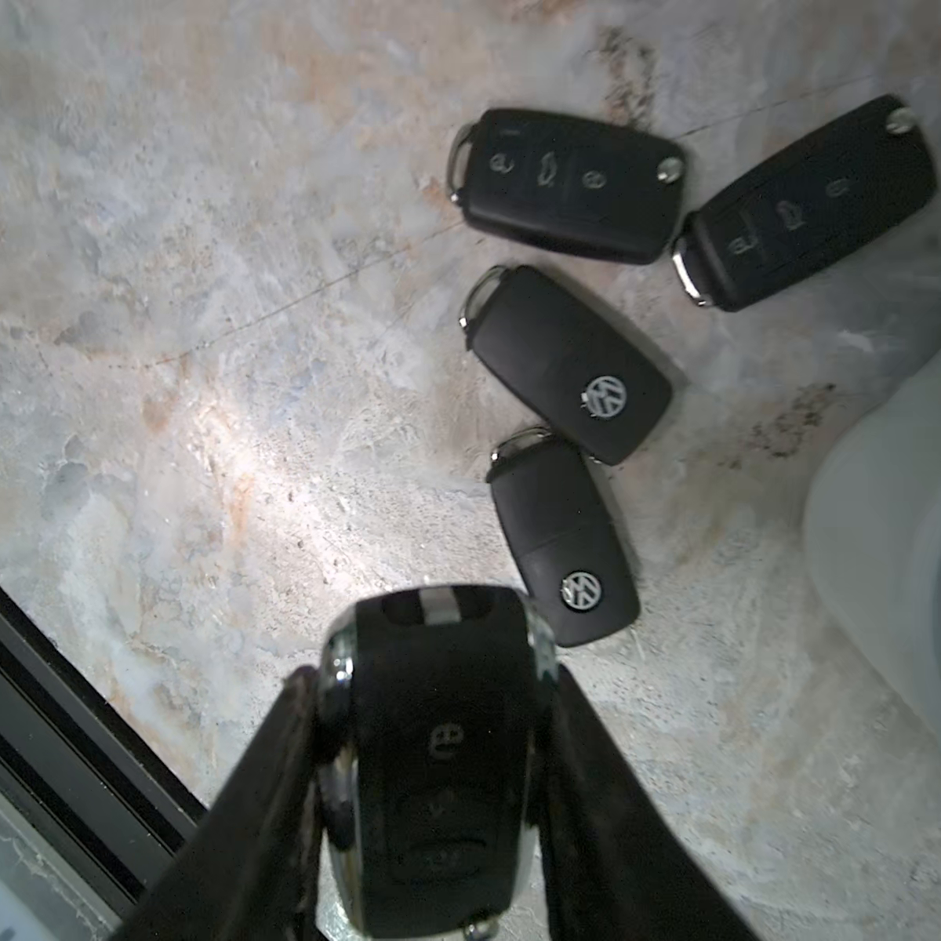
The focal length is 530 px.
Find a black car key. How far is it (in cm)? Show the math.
Position in the image: (842, 184)
Opposite edges: (772, 156), (834, 261)
Apparent span = sqrt((834 - 772)^2 + (261 - 156)^2) = 122 px
Actual span ≈ 3.5 cm
Distance from the camera = focal length * actual span / apparent span = 530 * 3.5 / 122 = 15.2 cm
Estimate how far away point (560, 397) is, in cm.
16.8
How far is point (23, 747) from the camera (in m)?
0.209
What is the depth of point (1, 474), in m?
0.196
